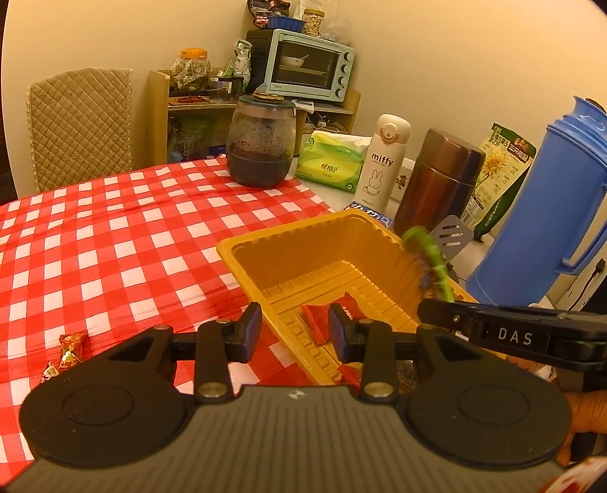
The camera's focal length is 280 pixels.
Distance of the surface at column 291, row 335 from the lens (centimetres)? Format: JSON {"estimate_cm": 20.3}
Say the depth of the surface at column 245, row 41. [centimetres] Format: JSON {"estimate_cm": 100.6}
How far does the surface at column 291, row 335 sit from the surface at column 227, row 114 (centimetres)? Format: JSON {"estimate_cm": 134.3}
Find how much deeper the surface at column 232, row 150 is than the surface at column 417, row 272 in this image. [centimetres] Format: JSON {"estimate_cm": 16.4}
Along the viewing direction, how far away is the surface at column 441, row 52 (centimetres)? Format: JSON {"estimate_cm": 81.0}
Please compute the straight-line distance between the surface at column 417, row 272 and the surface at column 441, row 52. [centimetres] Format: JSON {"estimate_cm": 100.2}
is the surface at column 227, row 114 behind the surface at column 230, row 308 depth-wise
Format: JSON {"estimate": true}
